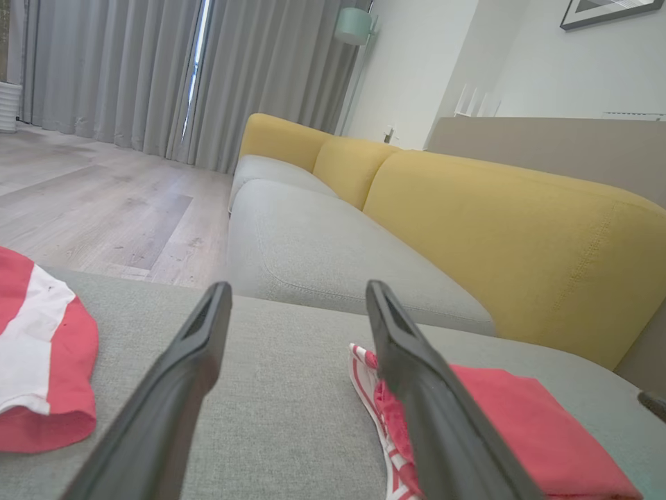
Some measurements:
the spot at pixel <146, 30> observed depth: 2854 mm
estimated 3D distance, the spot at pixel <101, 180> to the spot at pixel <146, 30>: 1824 mm
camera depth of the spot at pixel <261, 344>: 317 mm
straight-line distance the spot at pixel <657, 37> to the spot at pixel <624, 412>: 1418 mm
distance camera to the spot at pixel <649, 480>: 320 mm
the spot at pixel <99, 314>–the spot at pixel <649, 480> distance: 534 mm
